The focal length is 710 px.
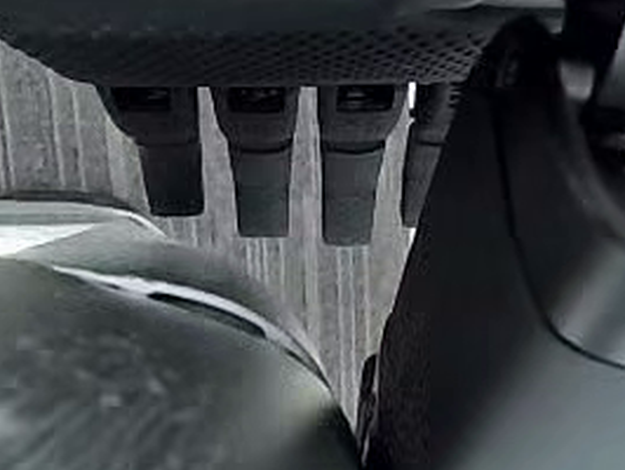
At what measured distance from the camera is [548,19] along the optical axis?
72mm

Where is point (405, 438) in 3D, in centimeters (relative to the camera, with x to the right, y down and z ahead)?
(1.1, 2.5, 8.7)

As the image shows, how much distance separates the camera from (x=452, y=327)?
72 mm

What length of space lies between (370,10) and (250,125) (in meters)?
0.083

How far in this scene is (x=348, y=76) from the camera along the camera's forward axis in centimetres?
10.3

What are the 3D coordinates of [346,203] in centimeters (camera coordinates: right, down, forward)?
(0.9, -0.8, 18.2)

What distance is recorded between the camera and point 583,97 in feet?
0.197

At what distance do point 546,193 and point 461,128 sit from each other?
1.4 cm

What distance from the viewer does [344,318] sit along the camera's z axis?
65.0 centimetres

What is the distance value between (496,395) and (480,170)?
0.021 meters

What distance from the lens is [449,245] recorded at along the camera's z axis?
0.071 metres

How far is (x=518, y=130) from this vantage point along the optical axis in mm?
61

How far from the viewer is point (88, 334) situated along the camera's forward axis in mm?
90

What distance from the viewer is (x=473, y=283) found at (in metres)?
0.067

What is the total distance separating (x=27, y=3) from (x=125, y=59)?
3.4 centimetres

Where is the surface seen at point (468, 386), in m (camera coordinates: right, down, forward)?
(0.015, 0.015, 0.070)
